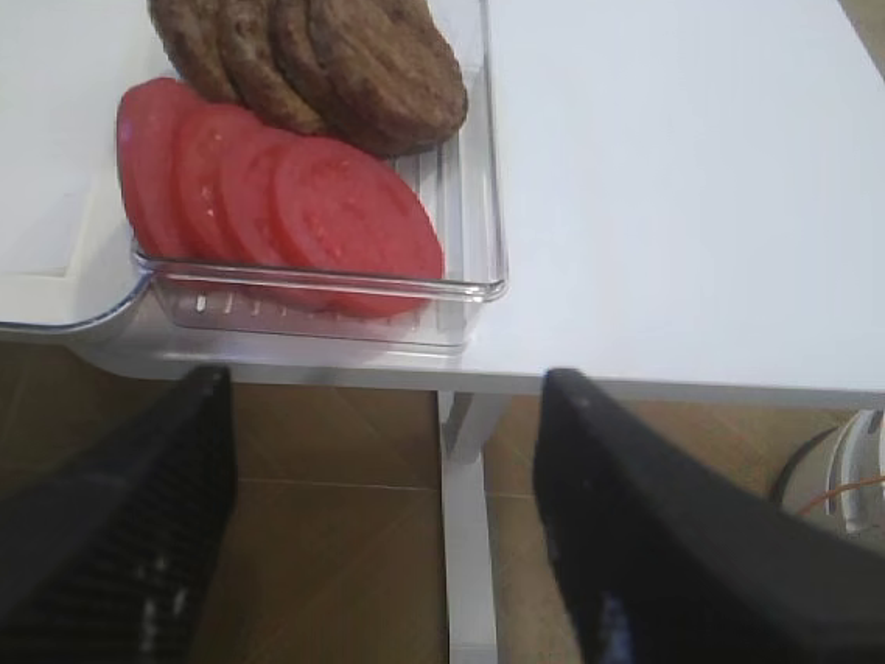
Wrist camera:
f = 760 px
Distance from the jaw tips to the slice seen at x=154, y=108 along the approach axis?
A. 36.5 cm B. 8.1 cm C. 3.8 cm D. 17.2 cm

D.

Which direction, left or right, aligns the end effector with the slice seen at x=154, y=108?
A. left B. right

A.

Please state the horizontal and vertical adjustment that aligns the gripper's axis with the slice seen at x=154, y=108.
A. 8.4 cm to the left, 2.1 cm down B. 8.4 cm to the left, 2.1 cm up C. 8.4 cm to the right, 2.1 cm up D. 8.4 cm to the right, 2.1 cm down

B.

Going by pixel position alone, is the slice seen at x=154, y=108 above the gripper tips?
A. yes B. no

A.

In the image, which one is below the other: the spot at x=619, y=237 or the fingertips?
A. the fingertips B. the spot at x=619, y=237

A.

